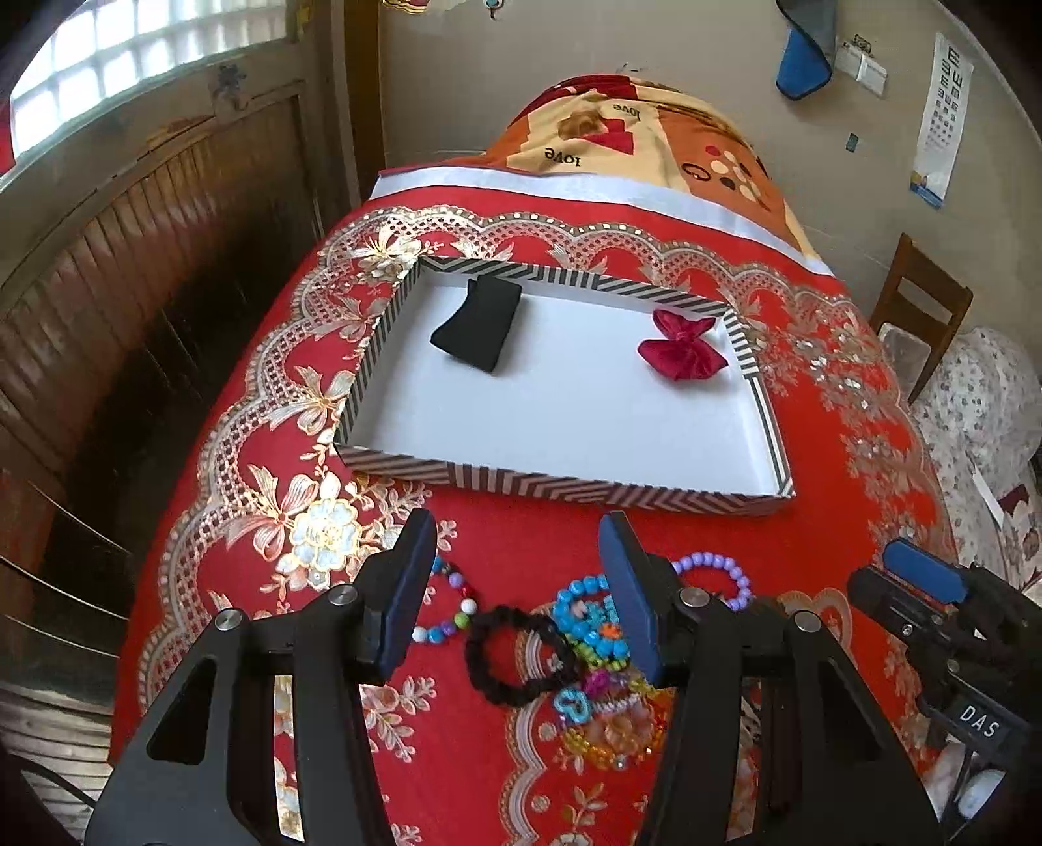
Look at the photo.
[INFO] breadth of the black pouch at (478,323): 5 cm.
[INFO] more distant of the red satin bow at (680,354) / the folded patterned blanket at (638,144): The folded patterned blanket.
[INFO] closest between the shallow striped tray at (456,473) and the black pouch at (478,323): The shallow striped tray.
